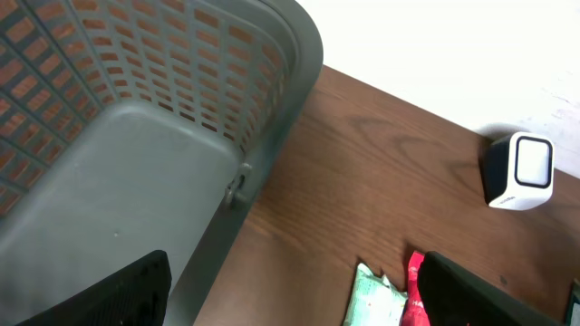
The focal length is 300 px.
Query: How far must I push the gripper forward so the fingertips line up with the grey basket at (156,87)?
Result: 34.8 cm
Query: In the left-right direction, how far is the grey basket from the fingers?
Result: left: 19.1 cm
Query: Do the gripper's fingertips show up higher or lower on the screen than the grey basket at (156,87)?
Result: lower
